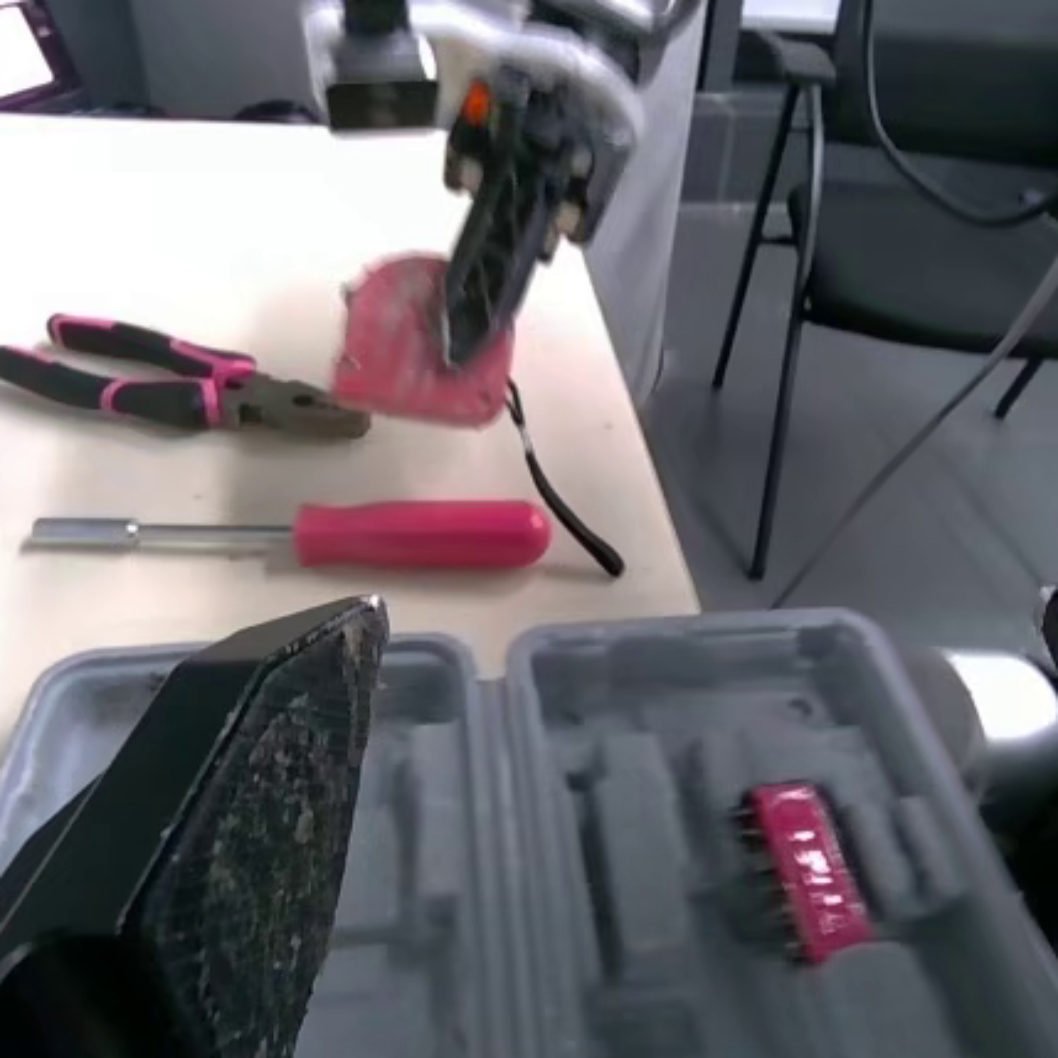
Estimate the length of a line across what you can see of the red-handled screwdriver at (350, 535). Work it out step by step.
Real size ~ 17.3 cm
Opposite edges: (30, 535), (551, 535)
Size in pixels = 551 - 30 = 521 px
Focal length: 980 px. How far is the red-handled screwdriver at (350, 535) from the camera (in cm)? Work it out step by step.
Distance = focal length * real size / size in pixels = 980 * 17.3 / 521 = 32.5 cm
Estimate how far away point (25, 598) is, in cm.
29.9
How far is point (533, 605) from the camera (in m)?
0.322
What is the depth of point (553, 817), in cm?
24.6
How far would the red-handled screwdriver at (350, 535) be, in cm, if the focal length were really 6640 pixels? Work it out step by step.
Distance = focal length * real size / size in pixels = 6640 * 17.3 / 521 = 220.5 cm
